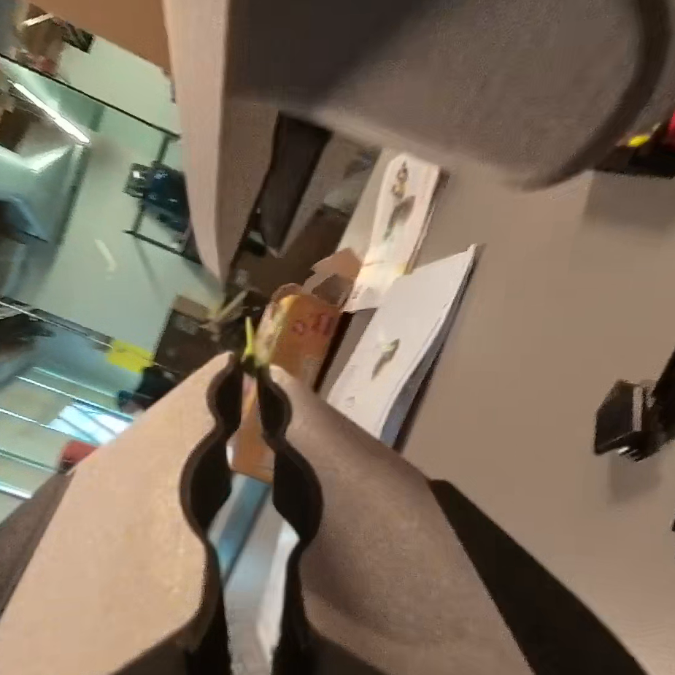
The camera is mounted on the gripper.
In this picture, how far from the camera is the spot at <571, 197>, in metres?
Looks like 0.270 metres.
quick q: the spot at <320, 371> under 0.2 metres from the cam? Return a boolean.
False
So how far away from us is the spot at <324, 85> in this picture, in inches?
It's about 3.3 inches away.
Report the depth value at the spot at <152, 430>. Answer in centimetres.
Roughly 10.1 centimetres from the viewpoint.
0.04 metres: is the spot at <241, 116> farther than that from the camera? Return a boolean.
True
